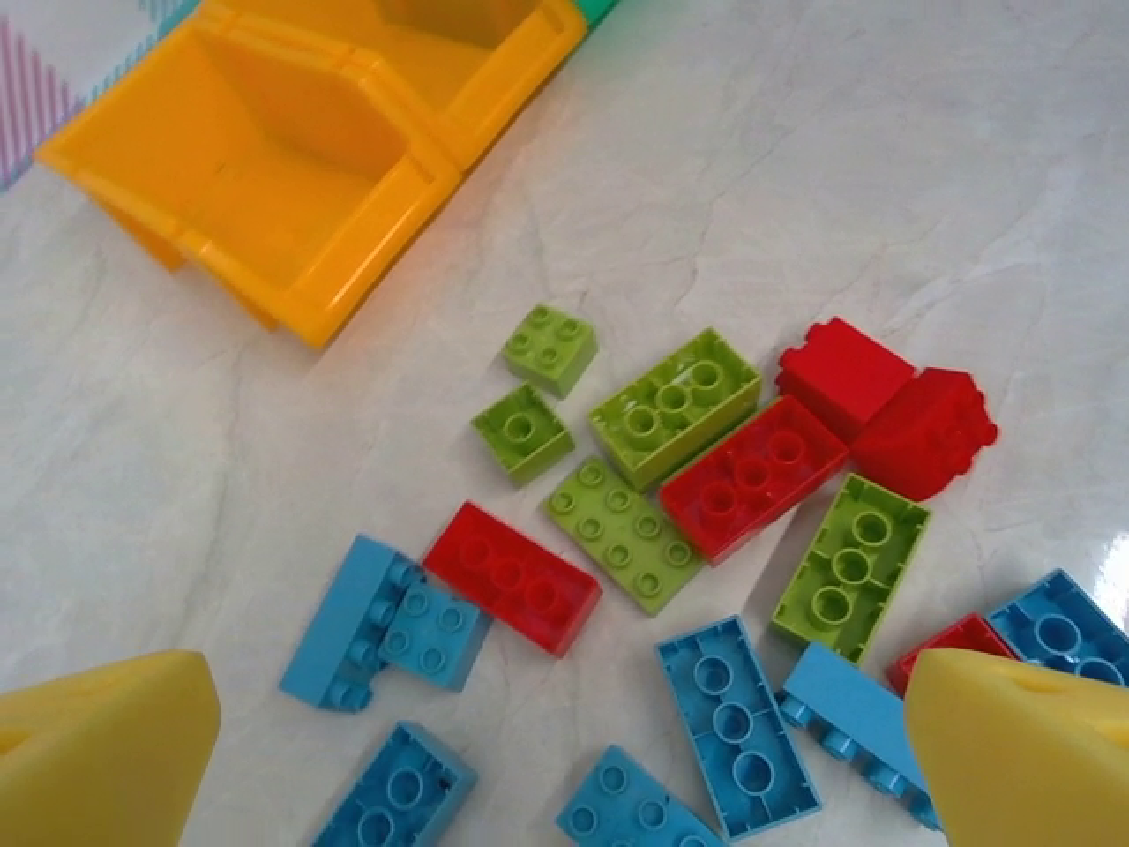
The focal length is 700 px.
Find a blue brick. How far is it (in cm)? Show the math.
Pixel: (759, 784)
Opposite edges: (692, 744), (778, 712)
Size in pixels = sqrt((778 - 692)^2 + (744 - 712)^2) = 92 px
Actual size ≈ 3.1 cm
Depth = focal length * actual size / size in pixels = 700 * 3.1 / 92 = 23.6 cm
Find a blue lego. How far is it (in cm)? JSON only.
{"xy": [410, 794], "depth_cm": 24.4}
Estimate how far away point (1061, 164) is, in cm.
32.4
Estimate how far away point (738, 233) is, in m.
0.342
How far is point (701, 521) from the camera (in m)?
0.257
